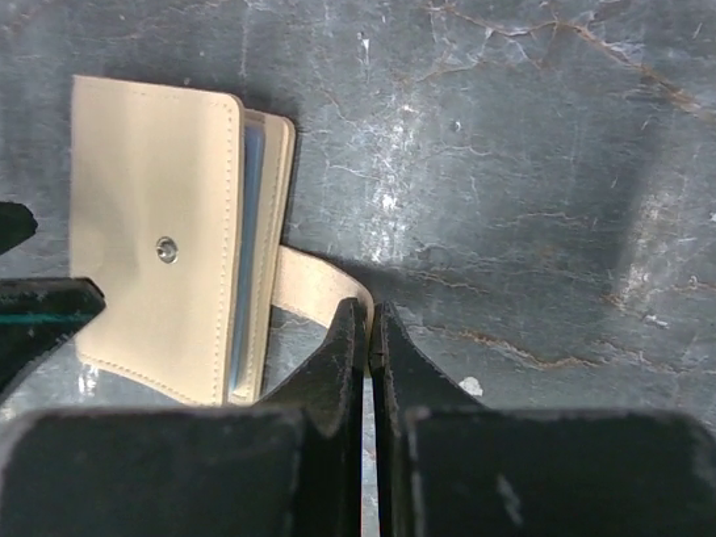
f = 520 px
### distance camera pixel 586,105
12.6cm

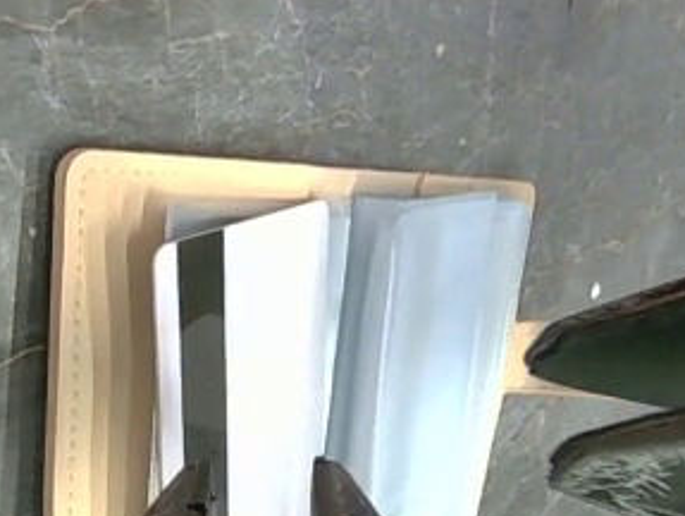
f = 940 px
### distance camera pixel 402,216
21.1cm

